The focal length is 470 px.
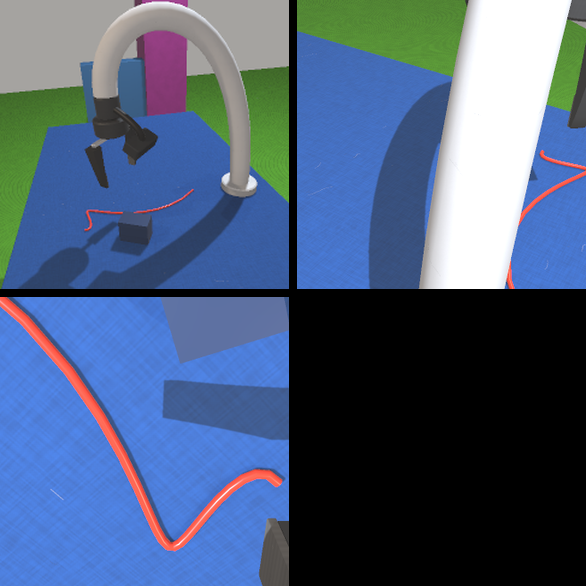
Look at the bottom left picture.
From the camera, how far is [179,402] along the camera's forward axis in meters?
0.220

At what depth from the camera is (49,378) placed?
216mm

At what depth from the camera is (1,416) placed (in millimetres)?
225

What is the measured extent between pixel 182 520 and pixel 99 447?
60 millimetres

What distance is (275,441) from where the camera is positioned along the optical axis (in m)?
0.227

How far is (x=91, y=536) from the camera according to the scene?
25.4 centimetres

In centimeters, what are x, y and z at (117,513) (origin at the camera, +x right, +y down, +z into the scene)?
(-1.4, 3.8, 24.7)

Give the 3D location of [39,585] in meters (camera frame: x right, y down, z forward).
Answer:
(-0.062, 0.084, 0.270)

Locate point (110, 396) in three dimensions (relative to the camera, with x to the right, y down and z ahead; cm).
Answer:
(-1.6, -2.1, 22.0)

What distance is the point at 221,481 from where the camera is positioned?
0.779ft

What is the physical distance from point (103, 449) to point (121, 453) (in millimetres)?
11

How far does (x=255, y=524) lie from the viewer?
9.77 inches

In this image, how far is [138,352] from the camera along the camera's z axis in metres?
0.210

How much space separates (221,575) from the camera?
0.263 meters

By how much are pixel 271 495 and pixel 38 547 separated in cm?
12.9
